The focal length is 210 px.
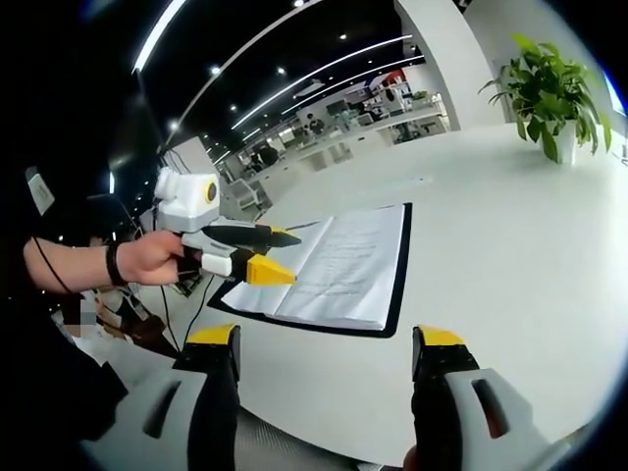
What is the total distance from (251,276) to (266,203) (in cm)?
336.9

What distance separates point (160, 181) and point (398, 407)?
0.340 m

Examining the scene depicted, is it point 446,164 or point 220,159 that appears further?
point 220,159

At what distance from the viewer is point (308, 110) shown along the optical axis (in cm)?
476.6

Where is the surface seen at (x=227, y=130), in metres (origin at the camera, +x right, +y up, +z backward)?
(-2.415, 2.791, -4.370)

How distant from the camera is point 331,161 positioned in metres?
3.404

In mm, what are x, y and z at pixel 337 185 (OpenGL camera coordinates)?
(61, 215, -801)

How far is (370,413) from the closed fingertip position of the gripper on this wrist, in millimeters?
119

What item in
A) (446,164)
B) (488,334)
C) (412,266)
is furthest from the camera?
(446,164)

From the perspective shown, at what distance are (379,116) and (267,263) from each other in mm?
5002

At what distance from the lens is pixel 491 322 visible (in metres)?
0.156

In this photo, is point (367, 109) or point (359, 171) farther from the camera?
point (367, 109)

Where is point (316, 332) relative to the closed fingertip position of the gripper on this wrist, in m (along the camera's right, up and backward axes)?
(-0.011, -0.067, -0.146)

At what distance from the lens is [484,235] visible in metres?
0.255

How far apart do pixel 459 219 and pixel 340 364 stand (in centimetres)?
30.9

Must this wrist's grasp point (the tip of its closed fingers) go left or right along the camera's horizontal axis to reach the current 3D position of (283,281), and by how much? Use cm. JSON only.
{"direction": "left", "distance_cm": 4.2}

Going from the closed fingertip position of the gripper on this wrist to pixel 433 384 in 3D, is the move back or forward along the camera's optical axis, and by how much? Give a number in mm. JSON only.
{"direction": "back", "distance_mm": 77}

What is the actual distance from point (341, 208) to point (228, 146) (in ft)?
16.859

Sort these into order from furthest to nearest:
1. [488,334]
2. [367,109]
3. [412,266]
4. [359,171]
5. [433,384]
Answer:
[367,109] → [359,171] → [412,266] → [488,334] → [433,384]

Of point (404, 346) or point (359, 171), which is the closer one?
point (404, 346)

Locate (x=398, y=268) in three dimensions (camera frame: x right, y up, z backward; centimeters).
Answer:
(11.6, -4.3, -29.7)

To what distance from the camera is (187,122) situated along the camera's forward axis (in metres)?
3.291

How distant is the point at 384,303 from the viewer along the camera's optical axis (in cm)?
24.9

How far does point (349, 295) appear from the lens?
0.926 feet

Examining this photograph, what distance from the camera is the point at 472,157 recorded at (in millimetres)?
483

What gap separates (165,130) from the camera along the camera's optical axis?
284.2 centimetres

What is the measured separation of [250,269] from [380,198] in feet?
1.399
